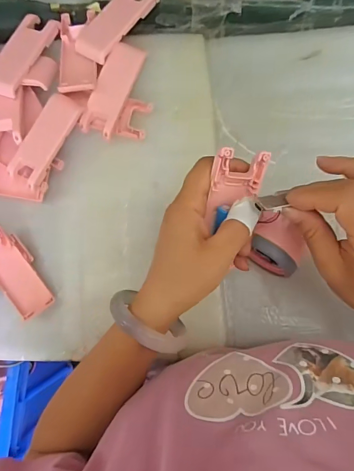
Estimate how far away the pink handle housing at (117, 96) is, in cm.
39.1
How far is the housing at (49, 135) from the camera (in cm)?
39.0
